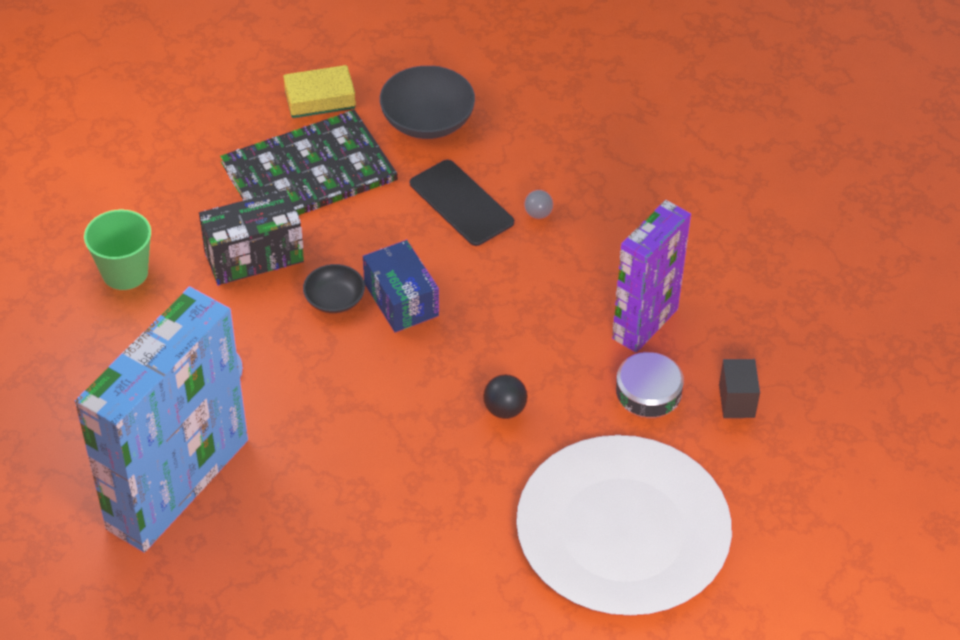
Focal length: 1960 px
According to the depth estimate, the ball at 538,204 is 8.8 feet from the camera.
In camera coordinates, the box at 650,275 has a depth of 8.1 feet.
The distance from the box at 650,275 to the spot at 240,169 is 2.1 feet.
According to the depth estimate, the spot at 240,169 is 9.0 feet from the camera.
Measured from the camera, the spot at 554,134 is 9.3 feet away.
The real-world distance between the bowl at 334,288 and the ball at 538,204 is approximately 1.0 feet.
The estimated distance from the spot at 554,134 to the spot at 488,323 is 1.2 feet.
